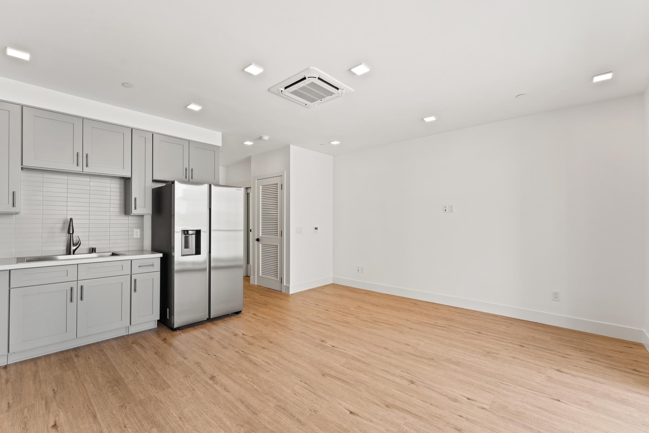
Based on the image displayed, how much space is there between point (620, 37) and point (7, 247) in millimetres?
5925

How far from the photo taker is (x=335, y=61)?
8.41ft

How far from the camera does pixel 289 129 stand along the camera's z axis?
4.45 meters

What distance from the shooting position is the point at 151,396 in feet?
7.28

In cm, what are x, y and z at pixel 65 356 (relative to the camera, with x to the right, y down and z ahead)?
(-253, 137, 285)

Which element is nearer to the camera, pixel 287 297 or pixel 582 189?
pixel 582 189

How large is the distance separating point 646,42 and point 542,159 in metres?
1.67

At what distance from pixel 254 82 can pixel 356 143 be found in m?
2.69

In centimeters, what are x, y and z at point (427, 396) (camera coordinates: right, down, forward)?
(78, 137, 222)

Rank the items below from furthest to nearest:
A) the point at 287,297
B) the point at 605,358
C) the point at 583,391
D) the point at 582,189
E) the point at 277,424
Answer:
the point at 287,297, the point at 582,189, the point at 605,358, the point at 583,391, the point at 277,424

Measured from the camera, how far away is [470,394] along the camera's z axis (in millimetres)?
2250

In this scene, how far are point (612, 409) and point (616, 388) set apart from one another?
1.22 feet

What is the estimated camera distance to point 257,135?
474cm

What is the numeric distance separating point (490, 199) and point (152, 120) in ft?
15.8

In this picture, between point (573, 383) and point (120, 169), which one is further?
point (120, 169)

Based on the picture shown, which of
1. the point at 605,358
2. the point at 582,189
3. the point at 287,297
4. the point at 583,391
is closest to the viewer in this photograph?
the point at 583,391

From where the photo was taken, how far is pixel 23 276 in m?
2.72

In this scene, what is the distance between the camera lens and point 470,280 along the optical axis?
4.41 meters

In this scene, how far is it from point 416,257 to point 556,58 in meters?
3.27

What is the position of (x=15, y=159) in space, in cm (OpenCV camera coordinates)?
(-309, -57, 292)

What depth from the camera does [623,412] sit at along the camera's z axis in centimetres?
206

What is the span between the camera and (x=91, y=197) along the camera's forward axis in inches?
143

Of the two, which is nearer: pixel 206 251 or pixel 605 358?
pixel 605 358
